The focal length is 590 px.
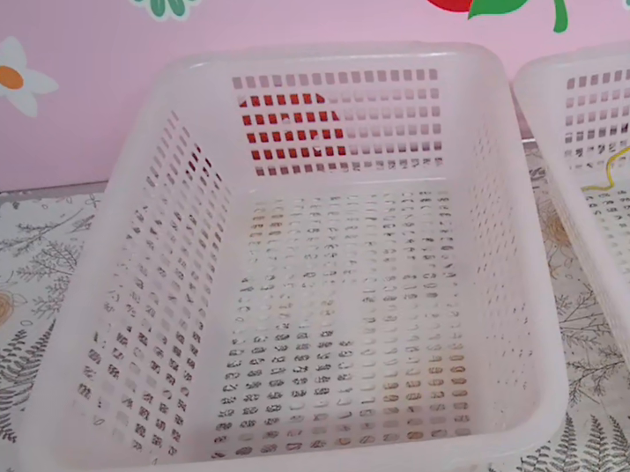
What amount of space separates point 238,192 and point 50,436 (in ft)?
0.931

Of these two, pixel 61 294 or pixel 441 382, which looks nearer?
pixel 441 382

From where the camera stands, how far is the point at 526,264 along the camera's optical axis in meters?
0.325

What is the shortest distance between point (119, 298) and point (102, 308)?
0.66 inches

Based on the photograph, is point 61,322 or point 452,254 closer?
point 61,322

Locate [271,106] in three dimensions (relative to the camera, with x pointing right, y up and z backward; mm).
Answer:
(-27, 94, -542)

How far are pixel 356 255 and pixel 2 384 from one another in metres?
0.261

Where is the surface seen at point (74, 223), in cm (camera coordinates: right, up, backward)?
(-19.2, 0.2, -59.9)

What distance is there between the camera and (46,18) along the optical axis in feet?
1.873

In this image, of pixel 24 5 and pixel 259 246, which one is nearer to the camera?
pixel 259 246

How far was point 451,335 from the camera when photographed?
42.2 centimetres

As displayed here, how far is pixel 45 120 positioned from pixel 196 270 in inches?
9.08

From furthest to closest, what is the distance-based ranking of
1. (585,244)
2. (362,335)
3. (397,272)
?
1. (397,272)
2. (362,335)
3. (585,244)

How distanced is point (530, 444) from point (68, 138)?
0.514 metres

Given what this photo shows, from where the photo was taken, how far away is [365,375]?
415mm

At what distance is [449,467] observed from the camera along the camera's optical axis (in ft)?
0.839

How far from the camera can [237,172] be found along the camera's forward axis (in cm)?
56.6

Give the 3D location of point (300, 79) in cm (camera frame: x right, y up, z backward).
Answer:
(-0.4, 11.2, -52.8)

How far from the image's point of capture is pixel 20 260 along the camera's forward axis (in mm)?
579

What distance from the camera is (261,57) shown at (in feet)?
1.730

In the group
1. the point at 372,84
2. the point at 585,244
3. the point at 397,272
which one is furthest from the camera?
the point at 372,84

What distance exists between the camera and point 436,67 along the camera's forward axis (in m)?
0.502

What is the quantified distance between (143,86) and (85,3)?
66 mm
